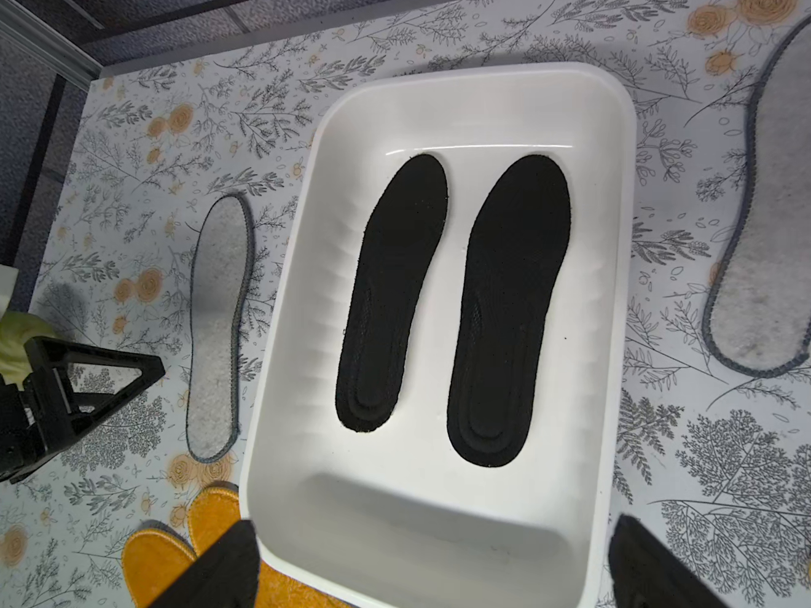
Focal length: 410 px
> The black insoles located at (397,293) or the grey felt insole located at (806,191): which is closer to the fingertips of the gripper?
black insoles
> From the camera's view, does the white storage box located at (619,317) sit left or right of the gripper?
right
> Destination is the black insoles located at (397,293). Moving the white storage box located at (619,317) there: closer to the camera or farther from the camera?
farther
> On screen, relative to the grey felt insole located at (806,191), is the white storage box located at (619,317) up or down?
down
